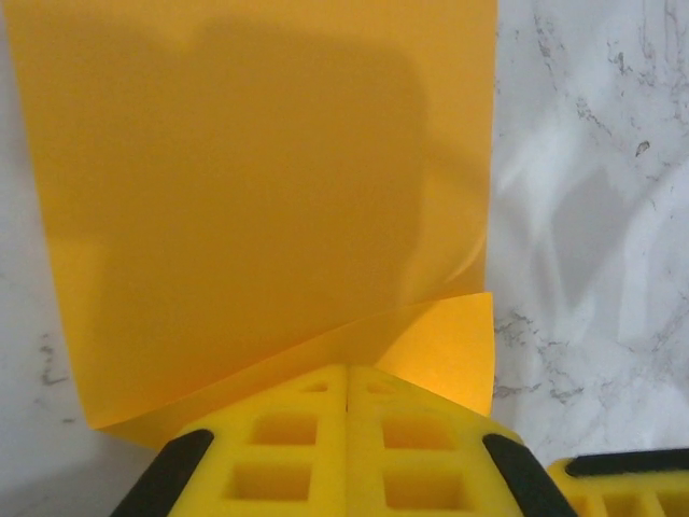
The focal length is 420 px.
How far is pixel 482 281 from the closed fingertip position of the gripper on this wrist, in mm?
51

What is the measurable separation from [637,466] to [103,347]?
0.391 feet

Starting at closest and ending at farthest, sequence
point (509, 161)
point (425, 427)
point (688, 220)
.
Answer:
point (425, 427), point (509, 161), point (688, 220)

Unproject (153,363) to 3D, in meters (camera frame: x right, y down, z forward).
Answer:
(-0.031, 0.018, 0.069)

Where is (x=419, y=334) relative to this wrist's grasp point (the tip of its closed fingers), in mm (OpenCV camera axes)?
(18, -10, 11)

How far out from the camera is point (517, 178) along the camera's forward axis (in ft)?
0.41

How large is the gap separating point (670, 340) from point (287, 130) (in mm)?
269

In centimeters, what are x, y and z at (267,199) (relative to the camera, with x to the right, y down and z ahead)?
(-1.4, -1.0, 7.7)

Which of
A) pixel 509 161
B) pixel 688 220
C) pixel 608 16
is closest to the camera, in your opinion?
pixel 509 161

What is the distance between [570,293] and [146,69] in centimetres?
15.4

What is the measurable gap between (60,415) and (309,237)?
50 mm

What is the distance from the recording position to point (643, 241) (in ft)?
0.64

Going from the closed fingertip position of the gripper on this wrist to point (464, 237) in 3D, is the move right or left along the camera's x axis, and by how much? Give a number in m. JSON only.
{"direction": "right", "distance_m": 0.032}

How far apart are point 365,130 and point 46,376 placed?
0.07 meters

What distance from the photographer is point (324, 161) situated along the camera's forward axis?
0.274 ft

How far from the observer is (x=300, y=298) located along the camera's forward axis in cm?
8.5

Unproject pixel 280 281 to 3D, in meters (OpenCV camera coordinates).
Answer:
(-0.012, 0.005, 0.081)

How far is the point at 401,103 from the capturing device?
9.3 cm

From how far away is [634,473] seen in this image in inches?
3.91

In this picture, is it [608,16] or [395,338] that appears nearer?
[395,338]

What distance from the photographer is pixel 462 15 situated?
0.332 ft

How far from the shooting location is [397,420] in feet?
0.23

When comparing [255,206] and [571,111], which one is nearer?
[255,206]

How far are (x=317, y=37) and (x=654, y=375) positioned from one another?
0.26 metres

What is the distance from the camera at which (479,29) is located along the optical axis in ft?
0.35

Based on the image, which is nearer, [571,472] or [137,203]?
[137,203]

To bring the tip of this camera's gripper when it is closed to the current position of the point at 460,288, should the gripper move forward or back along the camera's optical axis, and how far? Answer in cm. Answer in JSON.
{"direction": "forward", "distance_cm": 1.9}
